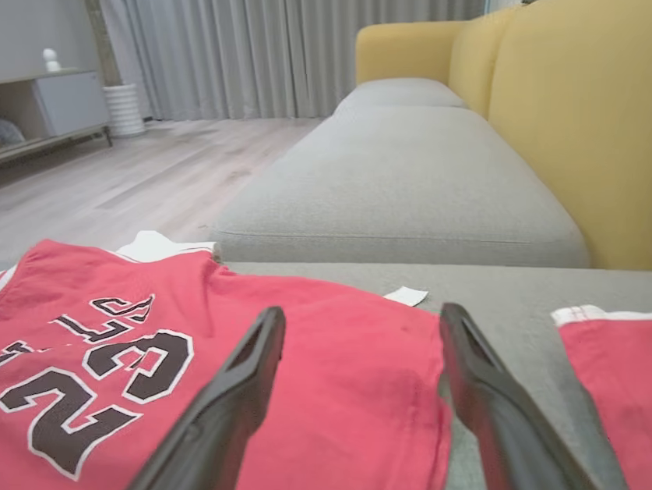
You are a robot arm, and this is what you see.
Between pixel (389, 452) and pixel (224, 127), the nearer to the camera turns out to be pixel (389, 452).
Comparing pixel (39, 62) with pixel (518, 400), the nearer to the camera is pixel (518, 400).
The camera sees pixel (218, 125) at a depth of 3.45 m.
Pixel (186, 86) appears at a camera distance of 3.68 m.
